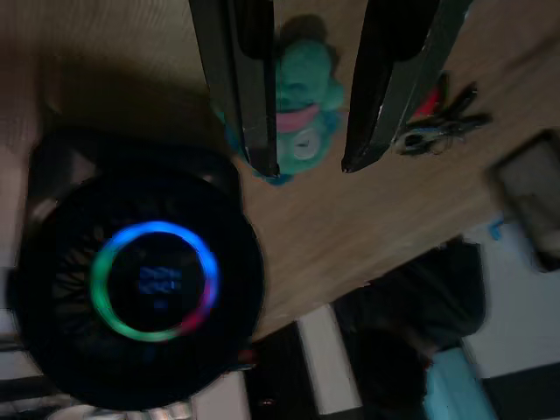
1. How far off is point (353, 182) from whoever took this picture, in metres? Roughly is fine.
It's 0.38 metres away.
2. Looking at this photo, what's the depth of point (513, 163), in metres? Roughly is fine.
It's 0.43 metres away.
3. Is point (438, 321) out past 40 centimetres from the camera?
yes
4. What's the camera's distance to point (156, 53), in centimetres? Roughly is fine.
Point (156, 53) sits about 20 centimetres away.
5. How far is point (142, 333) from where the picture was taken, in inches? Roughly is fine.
About 8 inches.
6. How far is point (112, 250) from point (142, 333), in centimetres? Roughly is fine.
It comes to 5 centimetres.
